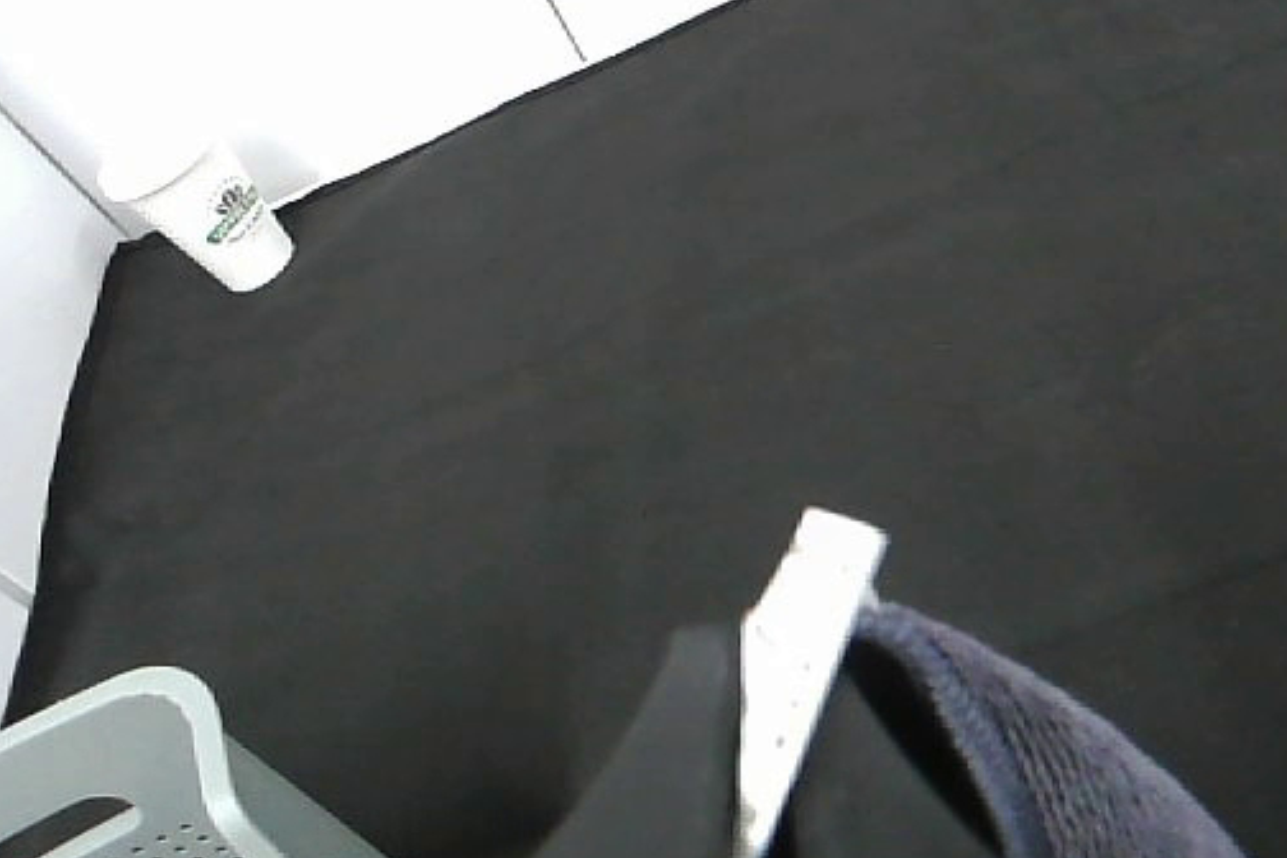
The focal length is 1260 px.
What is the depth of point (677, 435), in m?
0.673
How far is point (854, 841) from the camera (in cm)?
8.0
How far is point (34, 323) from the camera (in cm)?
86.5
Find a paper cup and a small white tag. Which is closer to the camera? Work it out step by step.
Paper cup: pixel (200, 200), depth ≈ 87.3 cm
Small white tag: pixel (795, 632), depth ≈ 10.3 cm
Depths: 10.3 < 87.3
Closer: small white tag
